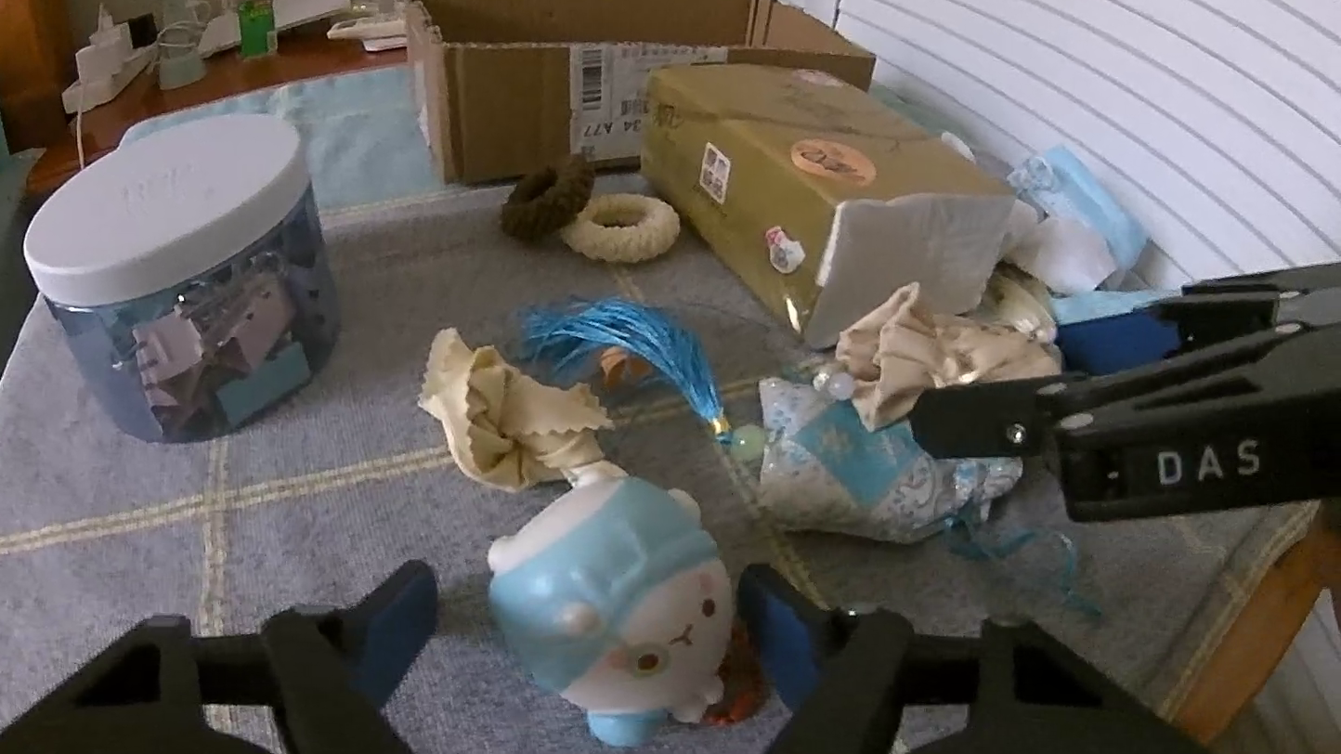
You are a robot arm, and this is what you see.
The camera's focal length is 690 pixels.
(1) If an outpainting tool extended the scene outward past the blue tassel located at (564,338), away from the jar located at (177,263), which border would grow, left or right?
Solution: Right.
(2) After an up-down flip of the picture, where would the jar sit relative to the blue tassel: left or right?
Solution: Left.
